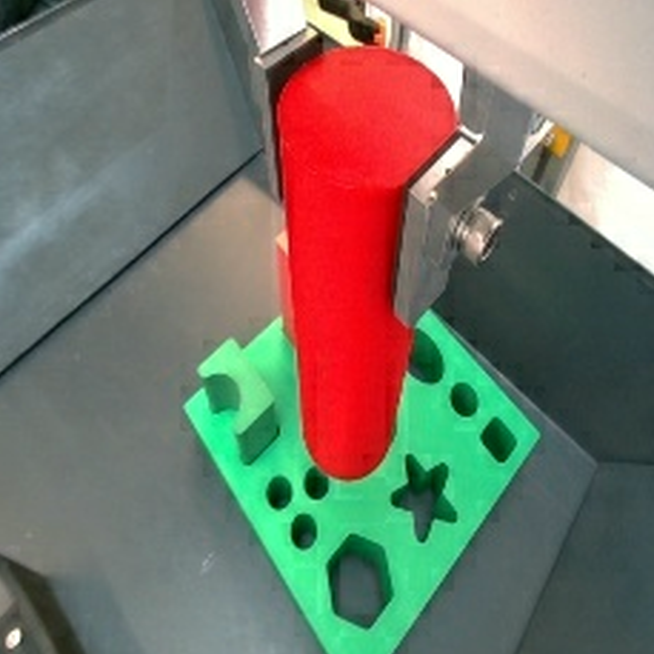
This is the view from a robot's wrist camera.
Prompt: I need to know: is the star cut-out at (421, 492) over 90 cm from the camera?
Response: No.

Prompt: I need to know: is the spot at (329, 584) over 20 cm from the camera?
Response: Yes.

Prompt: I need to know: is the spot at (161, 349) over 70 cm from the camera?
Response: No.

Prompt: I need to know: is the spot at (107, 52) over 30 cm from the camera?
Response: Yes.

Prompt: I need to know: is the spot at (38, 298) over 79 cm from the camera?
Response: No.

Prompt: I need to know: is the spot at (366, 204) over 20 cm from the camera?
Response: No.

